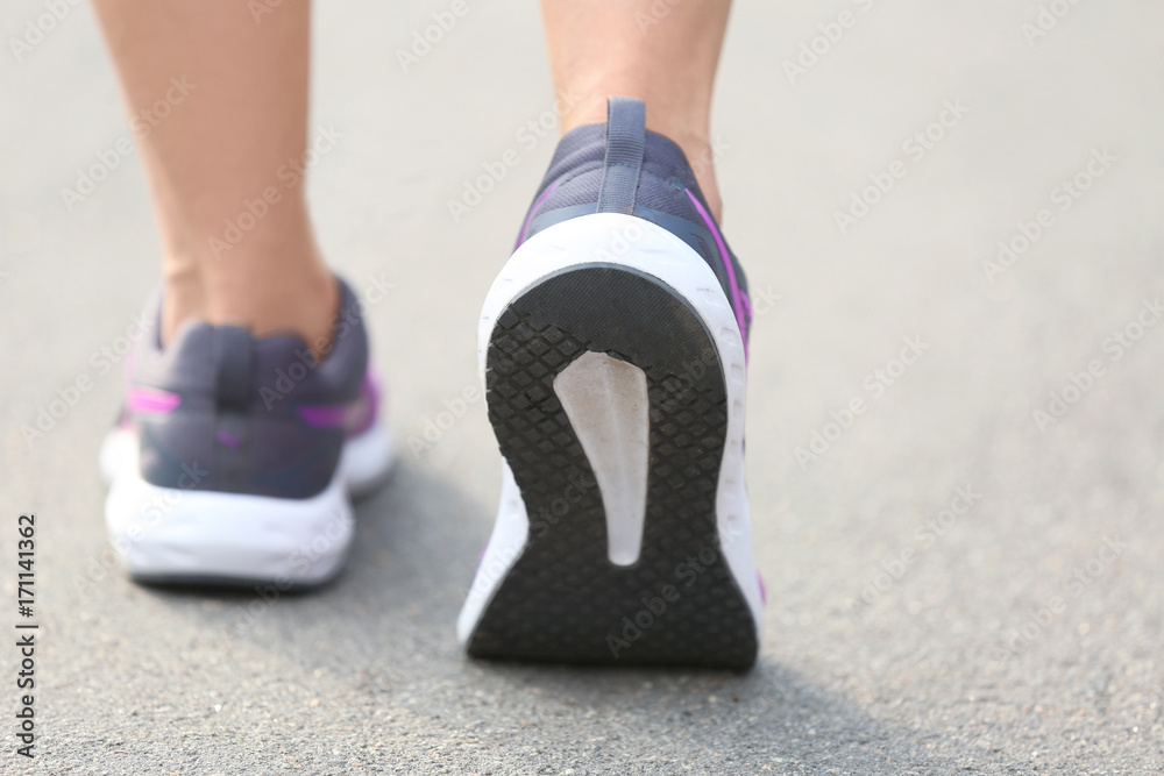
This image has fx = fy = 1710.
Which one is more in the foreground, the shoe heel counter at pixel (239, 453) or the white midsole at pixel (715, 318)?
The white midsole.
Given the black rubber outsole at pixel (569, 498) and the gray mesh shoe upper at pixel (249, 406), return the one closer to the camera.
The black rubber outsole.
